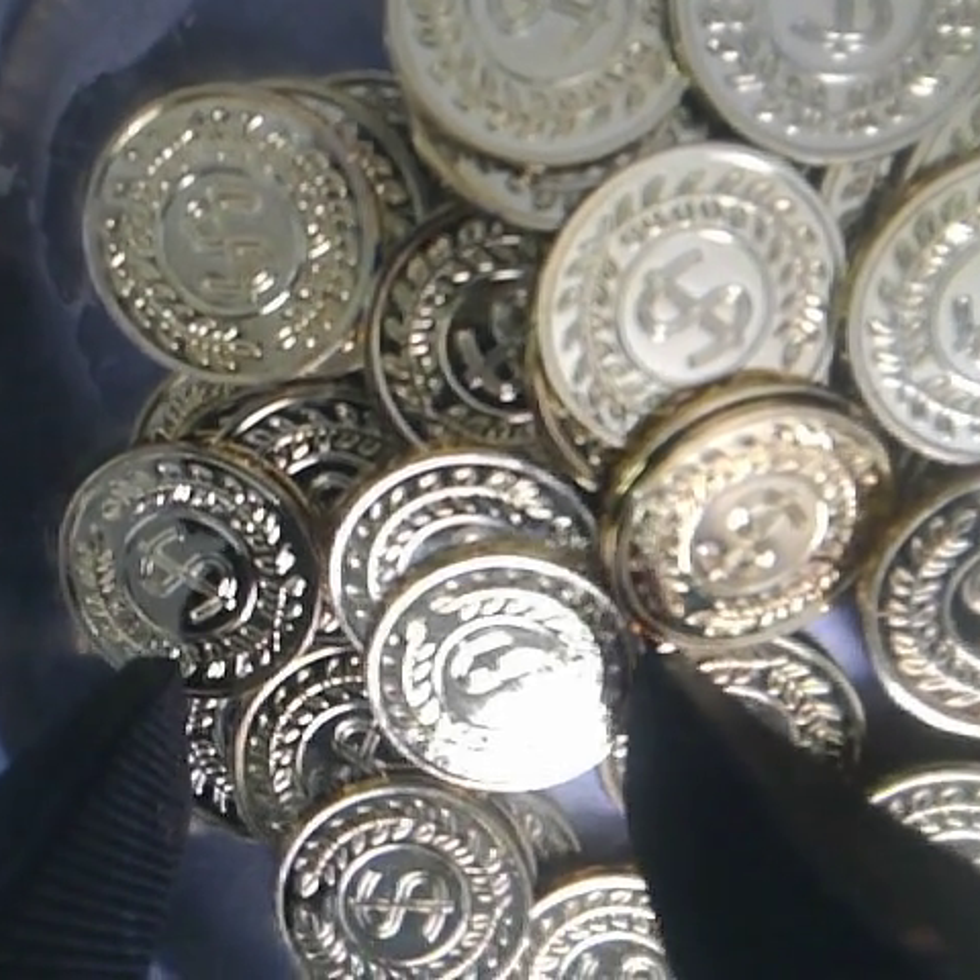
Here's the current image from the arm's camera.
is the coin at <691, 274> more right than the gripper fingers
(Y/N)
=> Y.
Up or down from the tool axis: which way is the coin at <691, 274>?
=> Up.
